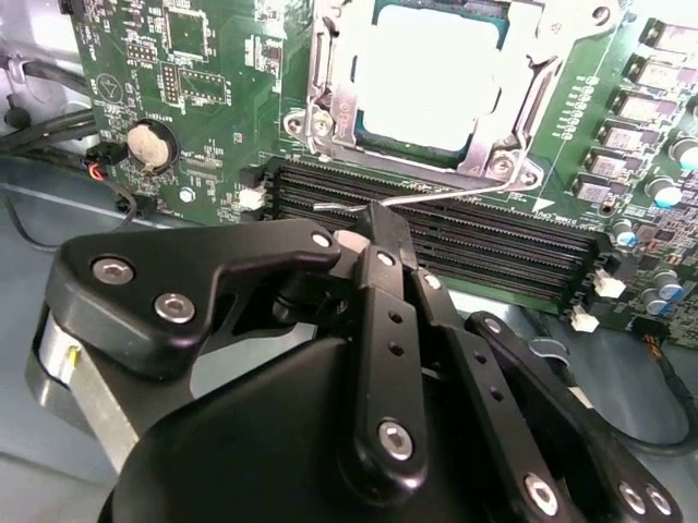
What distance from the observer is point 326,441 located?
6.8 centimetres

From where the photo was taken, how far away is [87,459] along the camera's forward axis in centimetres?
13.0

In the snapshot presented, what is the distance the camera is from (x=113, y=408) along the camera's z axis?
6.7 centimetres

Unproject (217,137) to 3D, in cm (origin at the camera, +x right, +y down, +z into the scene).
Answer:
(-5.7, -5.3, 18.8)

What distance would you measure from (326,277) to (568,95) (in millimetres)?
106

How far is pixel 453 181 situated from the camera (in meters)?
0.173

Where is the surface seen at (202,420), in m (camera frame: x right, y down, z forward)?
(-0.021, 0.024, 0.063)

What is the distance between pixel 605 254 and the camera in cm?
16.3

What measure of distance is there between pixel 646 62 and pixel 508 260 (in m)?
0.086

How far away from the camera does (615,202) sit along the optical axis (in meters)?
0.164

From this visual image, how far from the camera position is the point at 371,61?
148 mm

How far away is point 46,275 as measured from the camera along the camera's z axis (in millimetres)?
184

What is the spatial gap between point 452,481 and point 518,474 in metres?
0.011

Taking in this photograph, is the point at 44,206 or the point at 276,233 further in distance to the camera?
the point at 44,206

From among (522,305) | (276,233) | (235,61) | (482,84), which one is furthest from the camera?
(522,305)

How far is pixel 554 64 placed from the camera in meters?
0.139

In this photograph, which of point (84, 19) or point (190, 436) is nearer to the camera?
point (190, 436)

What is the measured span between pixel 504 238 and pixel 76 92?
0.704 feet

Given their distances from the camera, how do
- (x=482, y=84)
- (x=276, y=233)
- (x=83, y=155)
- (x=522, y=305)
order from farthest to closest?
(x=83, y=155), (x=522, y=305), (x=482, y=84), (x=276, y=233)

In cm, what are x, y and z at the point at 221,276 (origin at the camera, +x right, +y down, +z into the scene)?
(-2.6, 0.4, 8.8)

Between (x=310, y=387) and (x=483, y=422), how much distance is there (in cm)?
3.2

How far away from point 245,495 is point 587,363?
17.3cm
